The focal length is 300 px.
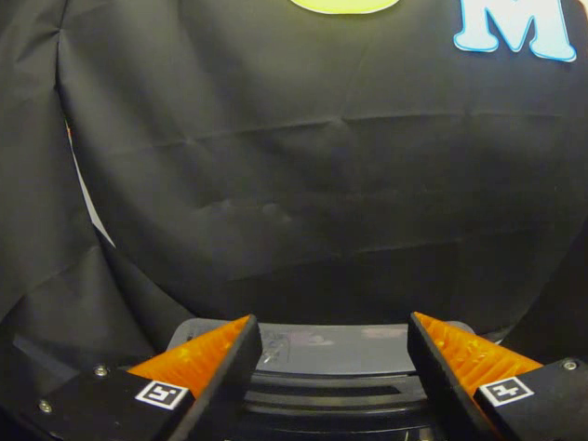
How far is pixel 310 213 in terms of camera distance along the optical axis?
0.715 m

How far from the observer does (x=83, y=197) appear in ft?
1.711

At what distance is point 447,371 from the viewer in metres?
0.088

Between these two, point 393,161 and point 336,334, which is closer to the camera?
point 336,334

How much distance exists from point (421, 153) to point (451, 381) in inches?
25.58

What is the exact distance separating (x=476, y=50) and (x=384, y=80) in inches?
9.67

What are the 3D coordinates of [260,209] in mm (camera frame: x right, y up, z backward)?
(-77, 27, -698)

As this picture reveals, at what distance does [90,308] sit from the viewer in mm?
526

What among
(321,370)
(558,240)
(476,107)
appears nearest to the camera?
(321,370)

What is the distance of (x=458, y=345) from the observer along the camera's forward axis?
10.7 centimetres

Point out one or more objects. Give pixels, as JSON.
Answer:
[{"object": "washing machine", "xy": [332, 394]}]

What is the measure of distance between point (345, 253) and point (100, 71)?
0.756 metres

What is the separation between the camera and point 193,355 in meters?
0.112

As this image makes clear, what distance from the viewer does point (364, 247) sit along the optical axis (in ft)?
2.495

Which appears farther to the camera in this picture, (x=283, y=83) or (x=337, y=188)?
(x=337, y=188)

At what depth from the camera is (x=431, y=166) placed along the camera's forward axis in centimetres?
64.8

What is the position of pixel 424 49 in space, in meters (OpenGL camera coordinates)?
(0.271, 0.422, -0.514)

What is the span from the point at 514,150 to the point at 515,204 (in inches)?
7.05
